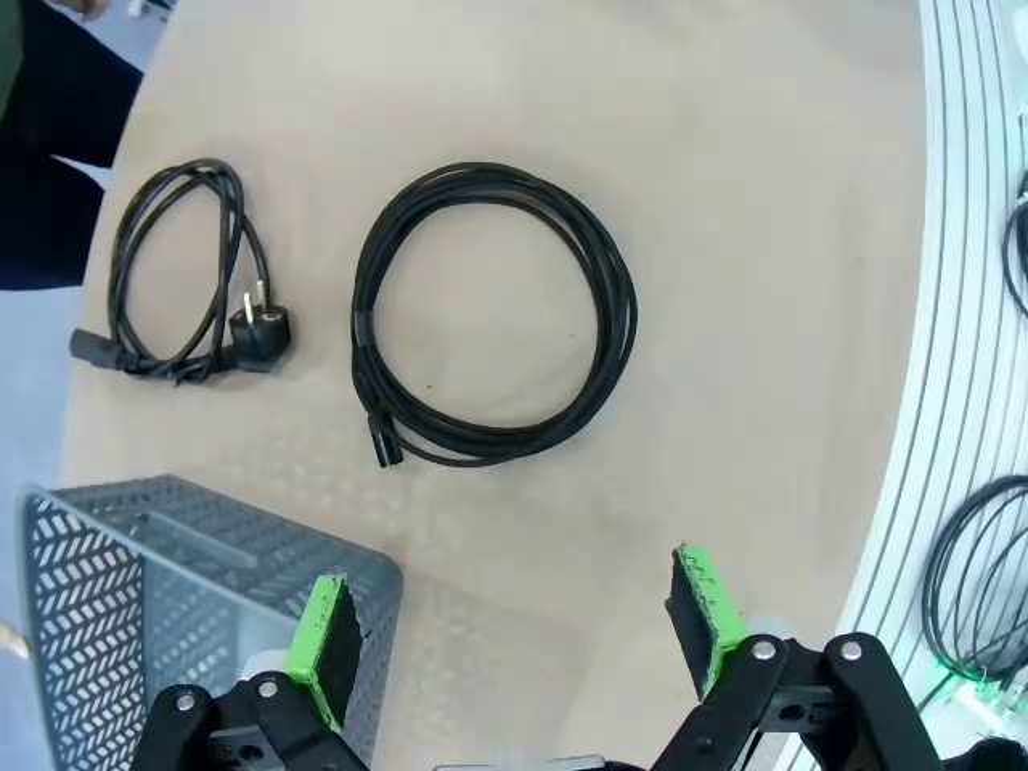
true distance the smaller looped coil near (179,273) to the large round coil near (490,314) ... 225 mm
